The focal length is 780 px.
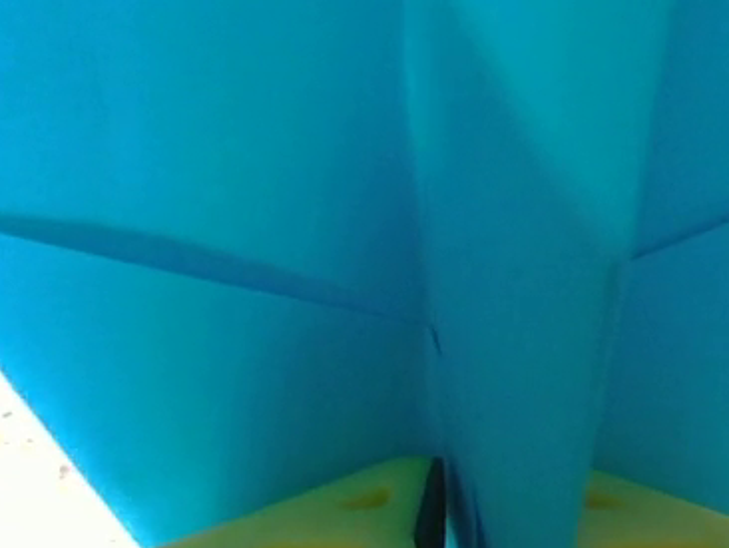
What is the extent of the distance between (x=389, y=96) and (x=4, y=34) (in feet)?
0.114

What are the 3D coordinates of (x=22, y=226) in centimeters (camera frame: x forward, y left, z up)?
(7.5, 3.1, 0.4)

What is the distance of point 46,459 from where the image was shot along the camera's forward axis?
4.19 inches

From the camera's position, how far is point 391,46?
0.249 feet

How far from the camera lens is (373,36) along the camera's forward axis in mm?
75

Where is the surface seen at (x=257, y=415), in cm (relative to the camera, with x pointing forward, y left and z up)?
(8.4, 1.1, -1.4)

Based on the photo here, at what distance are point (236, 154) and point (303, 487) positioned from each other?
37 mm

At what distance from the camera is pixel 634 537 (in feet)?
0.224

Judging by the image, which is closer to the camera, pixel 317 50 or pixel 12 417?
pixel 317 50

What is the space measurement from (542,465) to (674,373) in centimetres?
2.5

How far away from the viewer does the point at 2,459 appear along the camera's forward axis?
4.23 inches

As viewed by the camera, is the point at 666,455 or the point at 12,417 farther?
the point at 12,417

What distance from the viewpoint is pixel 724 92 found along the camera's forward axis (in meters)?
0.071

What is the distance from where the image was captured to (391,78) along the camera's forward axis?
0.077 m

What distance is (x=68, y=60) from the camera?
72 mm

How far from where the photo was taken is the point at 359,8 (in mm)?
74

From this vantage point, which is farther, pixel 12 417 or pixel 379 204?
pixel 12 417

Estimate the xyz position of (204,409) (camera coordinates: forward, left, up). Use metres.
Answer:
(0.084, 0.016, -0.014)

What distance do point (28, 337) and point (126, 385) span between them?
1.0 centimetres

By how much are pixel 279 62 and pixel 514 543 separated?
0.048 m

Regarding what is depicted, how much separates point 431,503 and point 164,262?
0.118ft
